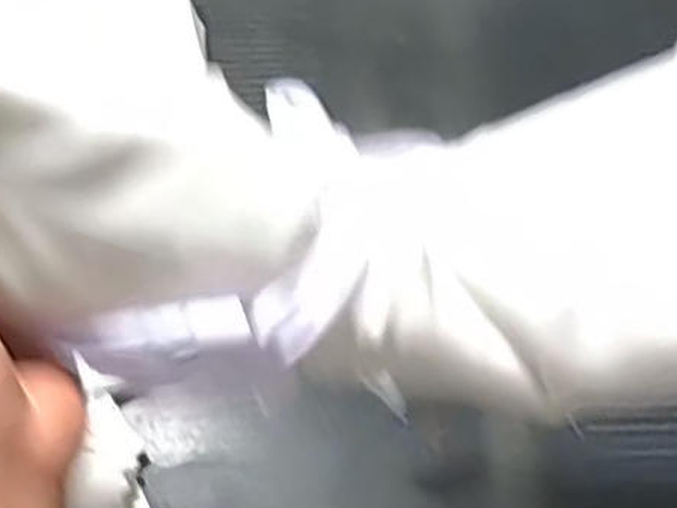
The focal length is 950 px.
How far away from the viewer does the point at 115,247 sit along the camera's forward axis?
0.346 m

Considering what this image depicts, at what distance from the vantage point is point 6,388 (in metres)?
0.327

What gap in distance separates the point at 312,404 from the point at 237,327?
384 mm

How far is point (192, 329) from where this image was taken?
352 mm

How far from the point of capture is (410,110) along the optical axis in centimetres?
88.5

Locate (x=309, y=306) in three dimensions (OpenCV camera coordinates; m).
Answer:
(-0.012, 0.021, 0.364)

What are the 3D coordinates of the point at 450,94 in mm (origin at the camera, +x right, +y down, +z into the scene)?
(104, -151, 920)

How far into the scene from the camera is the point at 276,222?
357 mm

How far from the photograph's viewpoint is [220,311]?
349 mm

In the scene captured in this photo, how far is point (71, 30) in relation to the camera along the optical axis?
2.545ft

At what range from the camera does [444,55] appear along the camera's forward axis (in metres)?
0.951

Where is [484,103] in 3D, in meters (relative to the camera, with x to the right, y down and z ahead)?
(0.137, -0.142, 0.922)

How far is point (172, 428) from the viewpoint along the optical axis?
2.294 feet
